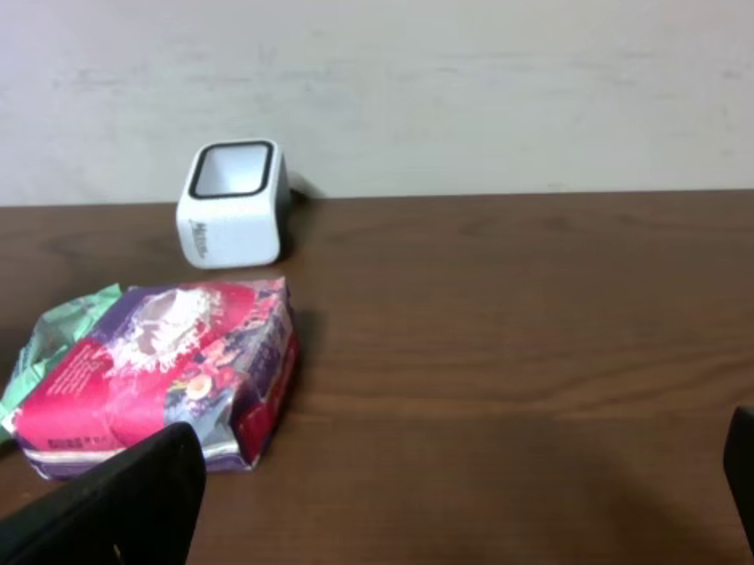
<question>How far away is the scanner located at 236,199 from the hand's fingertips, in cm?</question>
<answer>42.8cm</answer>
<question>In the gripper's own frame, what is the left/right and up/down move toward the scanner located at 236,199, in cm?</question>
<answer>left by 19.6cm, down by 5.9cm</answer>
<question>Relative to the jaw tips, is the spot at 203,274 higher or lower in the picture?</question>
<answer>higher</answer>
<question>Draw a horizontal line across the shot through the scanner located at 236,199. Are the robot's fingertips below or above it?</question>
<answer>below</answer>
